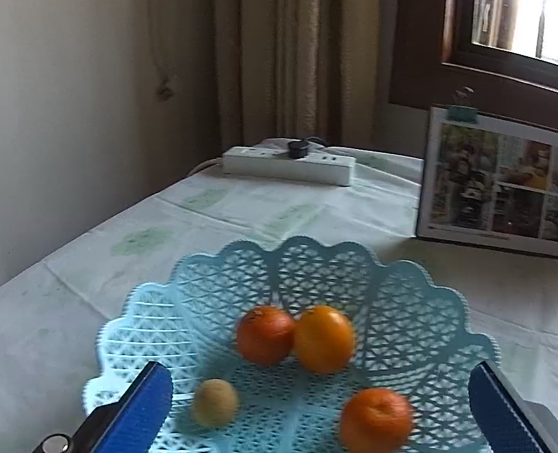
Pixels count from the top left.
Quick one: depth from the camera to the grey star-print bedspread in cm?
not in this picture
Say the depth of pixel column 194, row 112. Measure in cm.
about 85 centimetres
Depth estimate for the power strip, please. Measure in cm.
about 51 centimetres
